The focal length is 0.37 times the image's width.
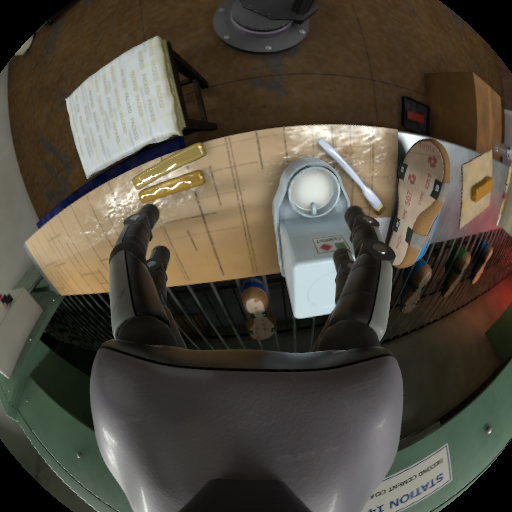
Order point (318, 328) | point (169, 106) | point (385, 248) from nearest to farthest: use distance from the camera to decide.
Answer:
point (385, 248) → point (169, 106) → point (318, 328)

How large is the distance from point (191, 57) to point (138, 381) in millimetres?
1197

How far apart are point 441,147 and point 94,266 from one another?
0.693 metres

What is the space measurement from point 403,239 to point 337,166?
0.172 m

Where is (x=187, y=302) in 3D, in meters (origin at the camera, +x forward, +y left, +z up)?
(1.006, 0.388, -0.264)

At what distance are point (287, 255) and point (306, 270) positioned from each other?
0.038 meters

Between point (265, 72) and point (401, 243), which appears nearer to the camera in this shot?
point (401, 243)

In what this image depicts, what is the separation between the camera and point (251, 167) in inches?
9.44

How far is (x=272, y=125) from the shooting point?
81.0 centimetres

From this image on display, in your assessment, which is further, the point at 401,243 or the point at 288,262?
the point at 401,243

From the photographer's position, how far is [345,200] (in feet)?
0.797

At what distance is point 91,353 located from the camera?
101.2 cm

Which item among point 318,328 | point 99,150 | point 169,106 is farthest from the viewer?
point 318,328

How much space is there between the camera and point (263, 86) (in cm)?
67.6

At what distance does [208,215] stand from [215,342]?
0.991m

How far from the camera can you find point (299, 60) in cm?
57.1

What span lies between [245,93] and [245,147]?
82.0cm

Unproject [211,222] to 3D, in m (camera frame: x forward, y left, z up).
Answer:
(0.290, 0.070, 0.053)

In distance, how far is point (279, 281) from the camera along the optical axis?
2.862 feet

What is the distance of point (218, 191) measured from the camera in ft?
0.853

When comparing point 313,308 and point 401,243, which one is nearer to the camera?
point 313,308

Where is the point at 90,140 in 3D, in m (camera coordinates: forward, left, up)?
(0.323, 0.477, 0.333)

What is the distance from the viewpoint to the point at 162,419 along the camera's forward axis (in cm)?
2.1
